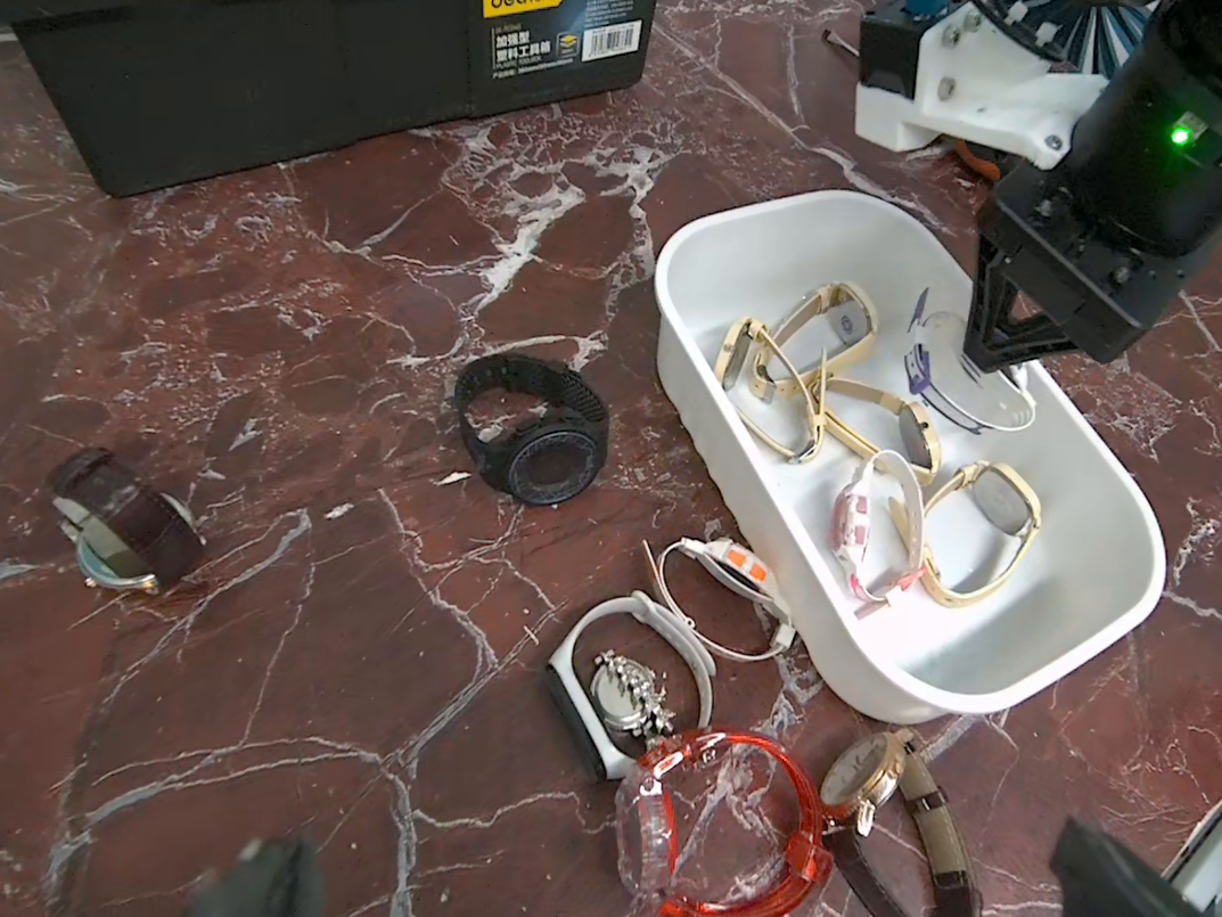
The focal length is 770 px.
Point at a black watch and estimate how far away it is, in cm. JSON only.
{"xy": [544, 460], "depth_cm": 33.3}
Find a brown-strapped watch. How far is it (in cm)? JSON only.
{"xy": [879, 769], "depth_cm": 28.4}
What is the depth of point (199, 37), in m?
0.355
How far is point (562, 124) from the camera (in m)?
0.499
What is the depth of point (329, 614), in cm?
31.0
